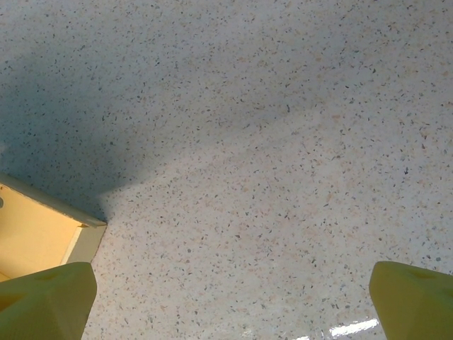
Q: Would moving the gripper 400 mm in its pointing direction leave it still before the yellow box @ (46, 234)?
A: No.
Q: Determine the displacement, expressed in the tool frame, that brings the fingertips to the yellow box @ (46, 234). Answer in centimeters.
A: 20.3 cm left, 12.3 cm down, 17.3 cm forward.
